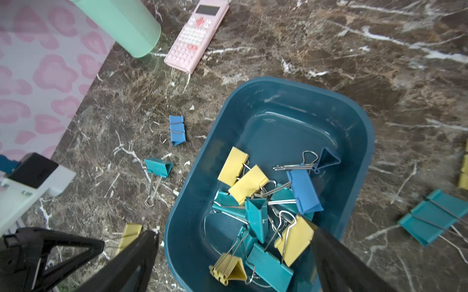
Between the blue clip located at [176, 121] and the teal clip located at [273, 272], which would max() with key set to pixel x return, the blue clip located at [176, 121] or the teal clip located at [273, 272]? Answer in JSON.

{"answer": "the teal clip"}

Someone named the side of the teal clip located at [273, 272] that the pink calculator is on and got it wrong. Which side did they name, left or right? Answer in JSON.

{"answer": "right"}

